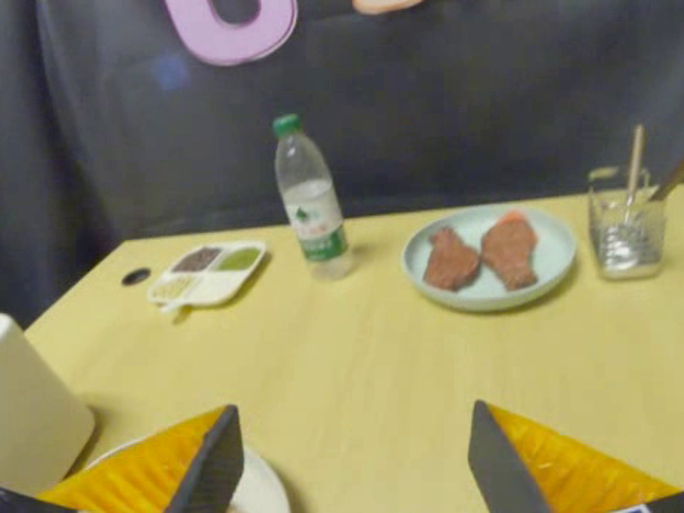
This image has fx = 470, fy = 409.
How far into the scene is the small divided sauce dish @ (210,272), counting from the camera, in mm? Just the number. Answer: 653
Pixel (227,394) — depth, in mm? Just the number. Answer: 447
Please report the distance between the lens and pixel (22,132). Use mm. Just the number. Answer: 790
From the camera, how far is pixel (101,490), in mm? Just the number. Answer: 88
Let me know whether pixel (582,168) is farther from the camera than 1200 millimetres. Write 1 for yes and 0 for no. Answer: 0
